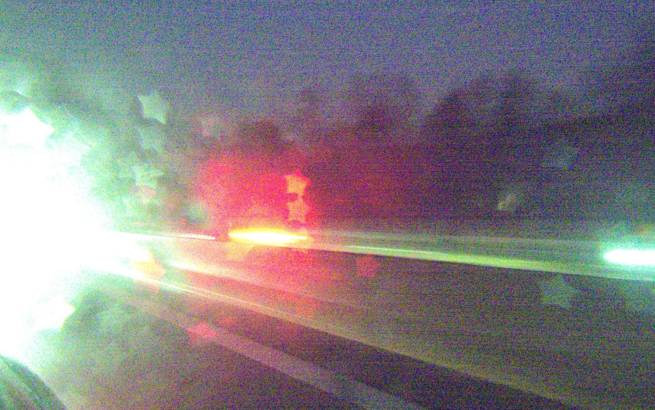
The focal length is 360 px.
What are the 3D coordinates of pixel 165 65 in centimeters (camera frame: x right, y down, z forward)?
(-54, -45, 119)

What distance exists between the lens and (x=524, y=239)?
24.1 meters

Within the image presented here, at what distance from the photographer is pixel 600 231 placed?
72.3 feet

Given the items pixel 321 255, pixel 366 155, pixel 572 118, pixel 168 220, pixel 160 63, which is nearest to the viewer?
pixel 160 63

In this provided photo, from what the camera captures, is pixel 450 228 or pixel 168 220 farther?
pixel 168 220

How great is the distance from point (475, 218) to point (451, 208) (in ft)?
8.18

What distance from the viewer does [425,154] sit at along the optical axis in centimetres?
3764

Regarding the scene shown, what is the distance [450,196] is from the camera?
31994mm

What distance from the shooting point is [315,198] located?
4239cm

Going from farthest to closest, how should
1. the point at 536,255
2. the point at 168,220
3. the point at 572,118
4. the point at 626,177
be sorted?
the point at 168,220
the point at 572,118
the point at 626,177
the point at 536,255

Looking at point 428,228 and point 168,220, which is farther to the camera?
point 168,220

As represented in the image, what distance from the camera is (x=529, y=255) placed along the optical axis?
23384mm

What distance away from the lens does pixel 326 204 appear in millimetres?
40040

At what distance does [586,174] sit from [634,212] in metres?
3.66

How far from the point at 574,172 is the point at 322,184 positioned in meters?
25.6

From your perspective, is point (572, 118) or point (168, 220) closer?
point (572, 118)

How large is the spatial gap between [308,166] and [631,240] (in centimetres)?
4157

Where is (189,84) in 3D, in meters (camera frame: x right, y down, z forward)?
(-0.48, -0.41, 1.23)

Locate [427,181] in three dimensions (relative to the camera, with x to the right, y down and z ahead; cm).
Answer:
(963, -221, 3464)

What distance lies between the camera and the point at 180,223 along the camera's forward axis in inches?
2210

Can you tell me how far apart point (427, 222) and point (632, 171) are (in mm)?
13624

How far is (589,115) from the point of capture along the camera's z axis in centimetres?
3447

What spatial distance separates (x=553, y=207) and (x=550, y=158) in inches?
263
